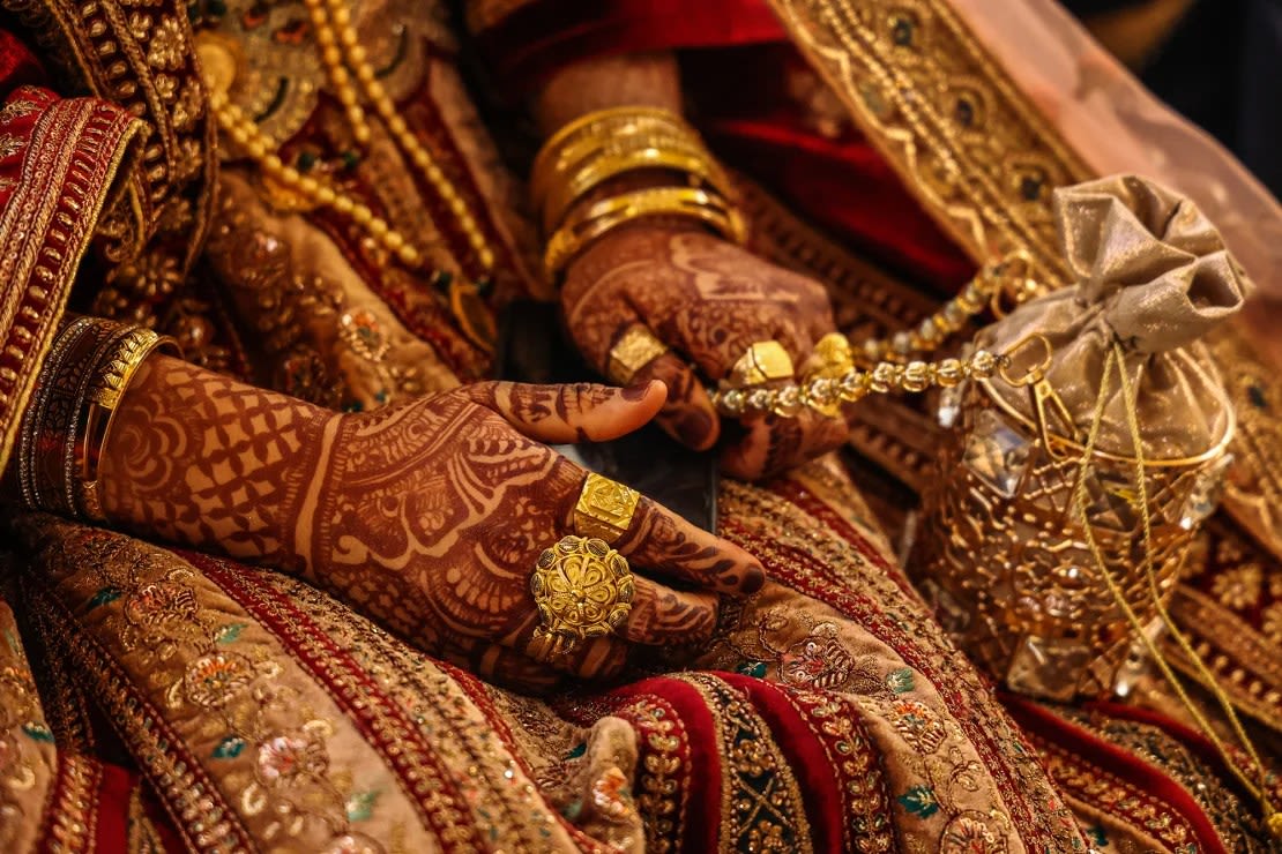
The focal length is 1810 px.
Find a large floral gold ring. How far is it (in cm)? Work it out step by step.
Pixel: (580, 592)
Edges: (550, 653), (604, 540)
Size in pixels = √((604 - 550)² + (653 - 540)²) = 125 px
True size ≈ 3.5 cm
Depth = focal length · true size / size in pixels = 1810 · 3.5 / 125 = 50.7 cm
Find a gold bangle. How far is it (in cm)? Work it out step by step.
Pixel: (636, 210)
Edges: (549, 241), (729, 205)
Size in pixels = √((729 - 549)² + (241 - 205)²) = 184 px
True size ≈ 6.4 cm
Depth = focal length · true size / size in pixels = 1810 · 6.4 / 184 = 63.0 cm
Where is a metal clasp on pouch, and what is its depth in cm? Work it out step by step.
Pixel: (1041, 395)
Edges: (1020, 339), (1065, 457)
Size in pixels = √((1065 - 1020)² + (457 - 339)²) = 126 px
True size ≈ 3.9 cm
Depth = focal length · true size / size in pixels = 1810 · 3.9 / 126 = 56.0 cm
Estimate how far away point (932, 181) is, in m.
0.687
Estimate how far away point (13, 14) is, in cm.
52.5
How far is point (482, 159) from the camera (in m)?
0.689
